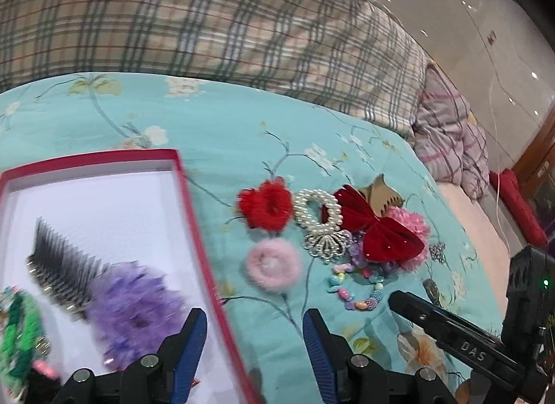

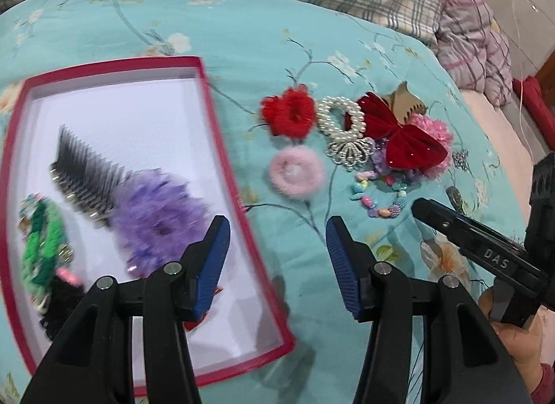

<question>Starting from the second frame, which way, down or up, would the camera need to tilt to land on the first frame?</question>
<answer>up</answer>
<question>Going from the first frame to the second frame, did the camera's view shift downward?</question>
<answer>yes</answer>
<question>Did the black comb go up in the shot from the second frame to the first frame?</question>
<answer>no</answer>
